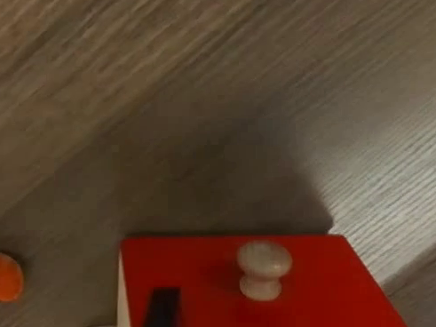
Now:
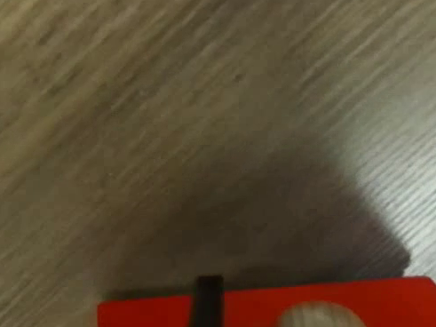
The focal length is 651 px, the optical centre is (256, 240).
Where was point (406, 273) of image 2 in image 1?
[329, 232]
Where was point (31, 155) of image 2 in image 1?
[87, 138]
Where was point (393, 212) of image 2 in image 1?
[321, 189]
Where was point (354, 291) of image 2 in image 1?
[292, 240]
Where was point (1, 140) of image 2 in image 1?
[70, 128]
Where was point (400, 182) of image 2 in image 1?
[325, 169]
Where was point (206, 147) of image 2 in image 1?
[198, 139]
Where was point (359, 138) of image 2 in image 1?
[298, 139]
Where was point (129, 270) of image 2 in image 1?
[142, 217]
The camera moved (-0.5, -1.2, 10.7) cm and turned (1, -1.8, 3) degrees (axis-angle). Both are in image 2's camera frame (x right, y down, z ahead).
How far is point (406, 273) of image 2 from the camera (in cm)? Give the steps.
Same point in image 1: (329, 232)
Lens distortion: small
With the camera's turn undone = (329, 232) rotated by (-1, 1.8, -3) degrees = (350, 239)
Disparity in x = 350 − 406 = -56 px
Pixels from centre = 350 − 256 = 94 px
Depth = (focal length × move right − pixels from centre × move ahead) ÷ disparity = (651 × (-0.5) − 94 × 10.7) ÷ (-56) = (-325.5 − 1005.8) ÷ (-56) = -1331.3 ÷ (-56) = 23.8 cm
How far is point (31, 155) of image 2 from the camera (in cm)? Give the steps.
Same point in image 1: (87, 138)
Lens distortion: small
With the camera's turn undone = (87, 138) rotated by (-1, 1.8, -3) degrees = (104, 159)
Disparity in x = 104 − 31 = 73 px
Pixels from centre = 104 − 256 = -152 px
Depth = (focal length × move right − pixels from centre × move ahead) ÷ disparity = (651 × (-0.5) − (-152) × 10.7) ÷ 73 = (-325.5 − (-1626.4)) ÷ 73 = 1300.9 ÷ 73 = 17.8 cm
